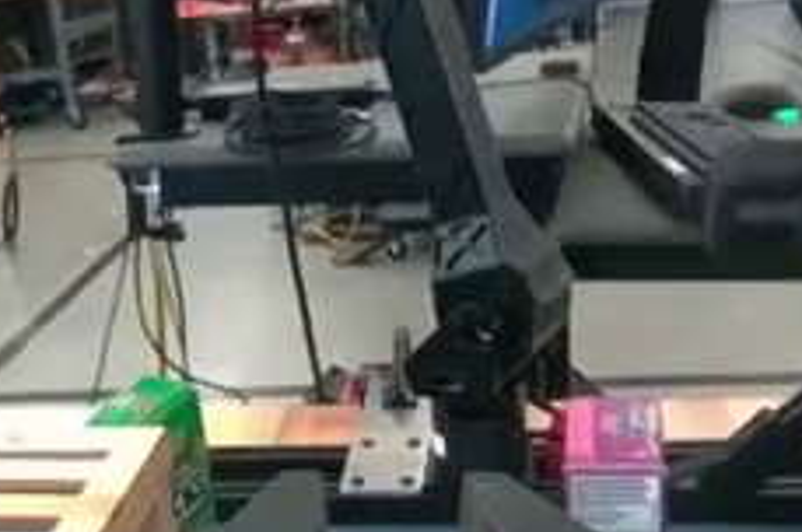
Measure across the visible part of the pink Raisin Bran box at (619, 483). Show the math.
Real span ≈ 4.0 cm
Edge pixels: (565, 483), (663, 483)
Span in pixels = 663 − 565 = 98 px
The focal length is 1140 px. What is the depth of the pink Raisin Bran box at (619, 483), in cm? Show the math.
Distance = focal length × real span / span in pixels = 1140 × 4.0 / 98 = 46.5 cm
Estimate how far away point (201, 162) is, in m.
1.127
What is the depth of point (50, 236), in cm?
478.4
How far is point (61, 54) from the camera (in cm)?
586.4
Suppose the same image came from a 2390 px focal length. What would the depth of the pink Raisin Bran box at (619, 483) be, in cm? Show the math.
Distance = focal length × real span / span in pixels = 2390 × 4.0 / 98 = 97.6 cm
